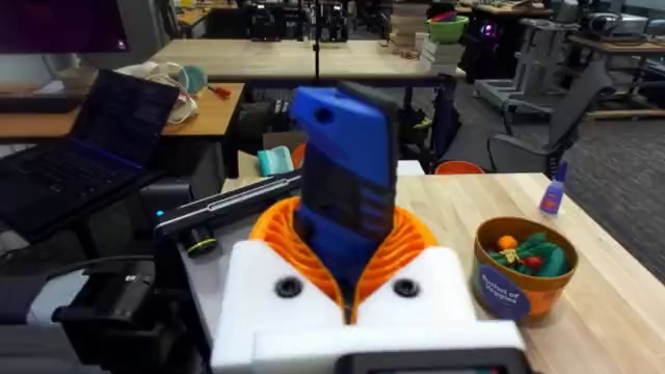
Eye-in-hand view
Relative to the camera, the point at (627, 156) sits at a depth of 270.5 centimetres.
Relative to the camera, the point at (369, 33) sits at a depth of 428.3 centimetres.
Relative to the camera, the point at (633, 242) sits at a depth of 184.0 centimetres.
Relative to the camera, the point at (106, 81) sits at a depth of 94.9 centimetres.
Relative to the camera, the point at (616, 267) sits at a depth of 68.9 centimetres.
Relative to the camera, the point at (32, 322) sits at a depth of 31.7 centimetres.
